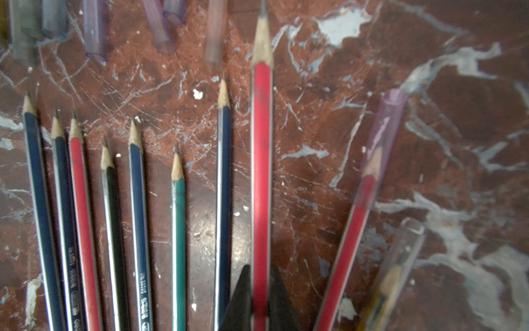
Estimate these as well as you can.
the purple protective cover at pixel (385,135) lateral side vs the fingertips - right
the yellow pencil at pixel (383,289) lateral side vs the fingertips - right
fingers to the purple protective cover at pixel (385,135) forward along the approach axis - 0.018 metres
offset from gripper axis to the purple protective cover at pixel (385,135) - right 0.056 metres, then up 0.063 metres
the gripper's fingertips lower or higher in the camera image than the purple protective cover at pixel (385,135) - lower
